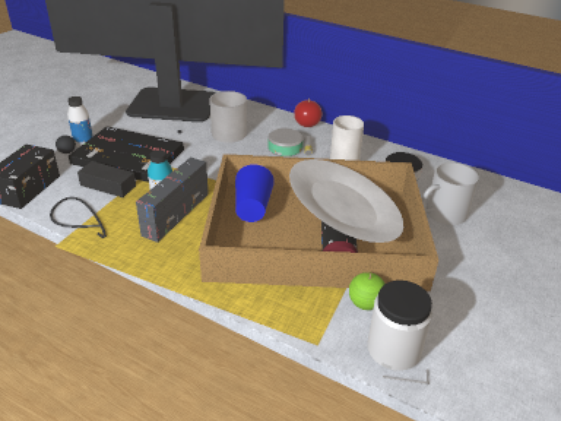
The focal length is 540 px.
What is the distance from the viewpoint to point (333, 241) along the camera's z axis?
0.95 metres

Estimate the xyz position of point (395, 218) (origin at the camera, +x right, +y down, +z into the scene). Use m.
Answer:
(0.222, 0.015, 1.038)

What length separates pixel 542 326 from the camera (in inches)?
34.94

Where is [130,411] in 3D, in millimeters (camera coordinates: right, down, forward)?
(-412, 553, 1550)

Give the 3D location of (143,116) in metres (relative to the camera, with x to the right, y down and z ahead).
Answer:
(-0.354, -0.245, 1.408)

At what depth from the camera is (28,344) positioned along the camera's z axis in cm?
172.3

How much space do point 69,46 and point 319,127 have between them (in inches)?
26.69

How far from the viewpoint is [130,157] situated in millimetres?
1221

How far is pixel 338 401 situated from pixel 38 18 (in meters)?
1.55

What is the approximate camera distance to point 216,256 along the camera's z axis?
3.004 feet

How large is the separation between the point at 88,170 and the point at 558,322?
3.100 feet

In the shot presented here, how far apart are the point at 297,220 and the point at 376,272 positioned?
0.748ft

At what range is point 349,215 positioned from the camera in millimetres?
997

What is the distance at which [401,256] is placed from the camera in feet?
2.96

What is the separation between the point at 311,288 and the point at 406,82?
581mm

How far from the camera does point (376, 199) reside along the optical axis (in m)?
1.08

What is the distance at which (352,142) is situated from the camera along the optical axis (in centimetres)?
118.2
